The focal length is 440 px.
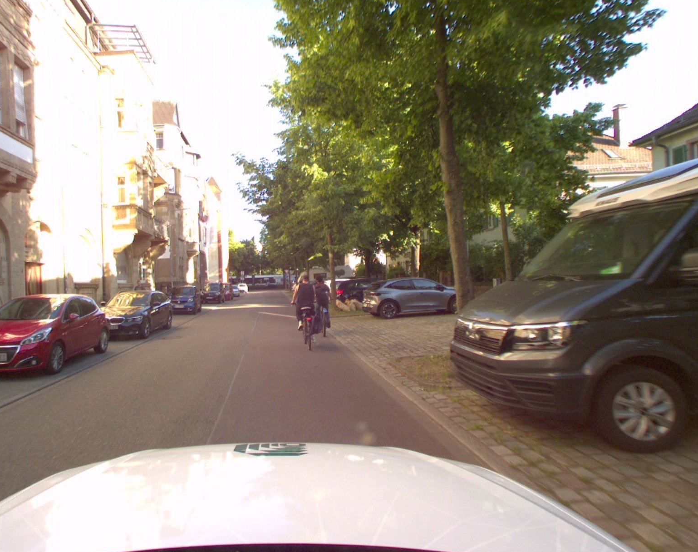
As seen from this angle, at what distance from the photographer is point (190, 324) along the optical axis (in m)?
17.8

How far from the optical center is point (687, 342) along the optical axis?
168 inches

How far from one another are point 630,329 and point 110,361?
9086mm

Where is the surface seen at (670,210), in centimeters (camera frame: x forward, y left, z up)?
(470, -285, 60)

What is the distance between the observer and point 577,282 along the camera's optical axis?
4.53 metres

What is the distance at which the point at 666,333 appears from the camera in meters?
4.25

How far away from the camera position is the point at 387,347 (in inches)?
401

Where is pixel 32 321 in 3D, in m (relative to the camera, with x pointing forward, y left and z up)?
(7.41, 6.05, -0.86)

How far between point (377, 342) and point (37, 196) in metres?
11.8

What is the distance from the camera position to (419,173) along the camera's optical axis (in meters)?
9.88

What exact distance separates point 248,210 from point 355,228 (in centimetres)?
503

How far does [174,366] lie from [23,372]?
2.62 m

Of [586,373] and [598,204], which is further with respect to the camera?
[598,204]

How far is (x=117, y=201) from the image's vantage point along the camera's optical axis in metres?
19.4

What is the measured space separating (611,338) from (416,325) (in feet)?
32.9

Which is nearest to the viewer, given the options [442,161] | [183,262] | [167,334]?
[442,161]

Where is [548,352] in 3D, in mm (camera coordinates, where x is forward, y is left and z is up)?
(4192, -1643, -647)

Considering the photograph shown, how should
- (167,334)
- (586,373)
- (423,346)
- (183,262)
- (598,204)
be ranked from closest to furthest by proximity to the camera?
(586,373) → (598,204) → (423,346) → (167,334) → (183,262)

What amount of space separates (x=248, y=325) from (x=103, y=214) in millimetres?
9013

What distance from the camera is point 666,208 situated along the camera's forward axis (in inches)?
184

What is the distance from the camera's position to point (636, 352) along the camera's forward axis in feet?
13.6

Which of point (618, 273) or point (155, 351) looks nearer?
point (618, 273)

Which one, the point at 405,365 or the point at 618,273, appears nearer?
the point at 618,273
